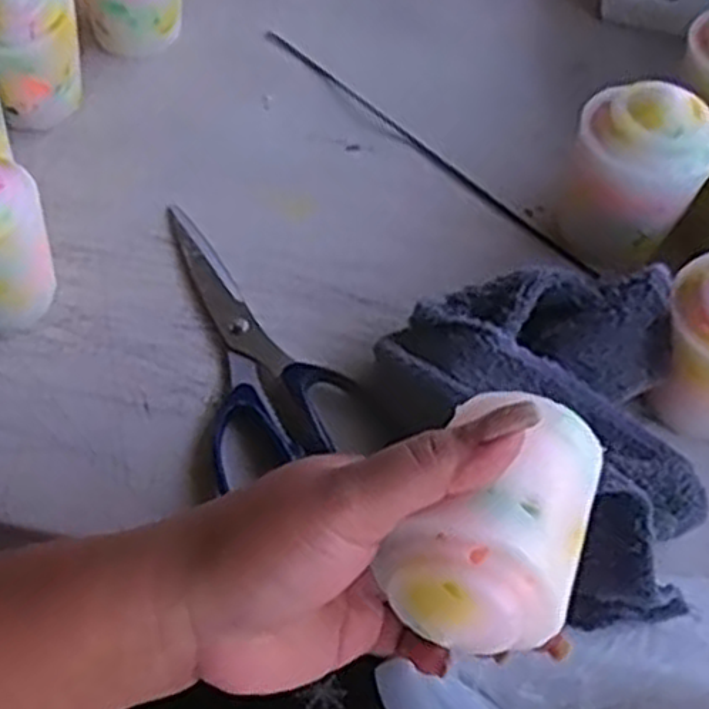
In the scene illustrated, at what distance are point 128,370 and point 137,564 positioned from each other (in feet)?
0.491

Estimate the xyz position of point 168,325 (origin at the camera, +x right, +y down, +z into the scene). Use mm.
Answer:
(-84, -13, 423)

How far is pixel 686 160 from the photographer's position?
1.372ft

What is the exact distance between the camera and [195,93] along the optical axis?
0.515m

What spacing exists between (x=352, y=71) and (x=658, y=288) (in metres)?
0.237

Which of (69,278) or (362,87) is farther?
(362,87)

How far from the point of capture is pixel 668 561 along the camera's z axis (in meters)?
0.378

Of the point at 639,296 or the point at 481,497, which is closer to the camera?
the point at 481,497

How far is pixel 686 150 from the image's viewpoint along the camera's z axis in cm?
41.7

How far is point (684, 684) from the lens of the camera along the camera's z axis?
356 millimetres

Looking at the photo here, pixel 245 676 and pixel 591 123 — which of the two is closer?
pixel 245 676

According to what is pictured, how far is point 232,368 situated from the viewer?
40.8cm

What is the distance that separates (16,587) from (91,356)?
0.152m

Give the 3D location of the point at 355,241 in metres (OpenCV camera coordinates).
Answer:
(-0.001, -0.053, 0.462)

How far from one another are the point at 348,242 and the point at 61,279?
136 mm

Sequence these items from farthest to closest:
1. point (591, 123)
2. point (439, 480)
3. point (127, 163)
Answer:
point (127, 163) → point (591, 123) → point (439, 480)

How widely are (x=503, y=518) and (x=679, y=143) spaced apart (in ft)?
0.705

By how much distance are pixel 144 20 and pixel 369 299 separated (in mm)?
197

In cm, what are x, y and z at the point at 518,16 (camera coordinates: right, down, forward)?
(8.8, -18.6, 56.1)

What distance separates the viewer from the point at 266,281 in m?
0.442

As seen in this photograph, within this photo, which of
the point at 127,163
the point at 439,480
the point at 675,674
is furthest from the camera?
the point at 127,163

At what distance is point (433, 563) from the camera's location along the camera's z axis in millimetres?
270

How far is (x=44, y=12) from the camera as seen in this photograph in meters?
0.444
